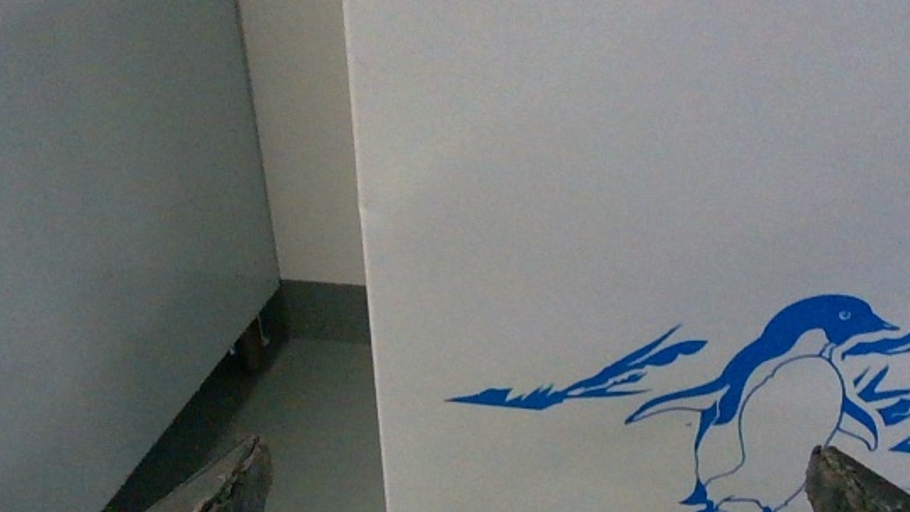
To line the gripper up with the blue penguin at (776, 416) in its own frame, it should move 12.3 cm to the right and 11.4 cm down.
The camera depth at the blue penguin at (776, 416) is 29.5 cm.
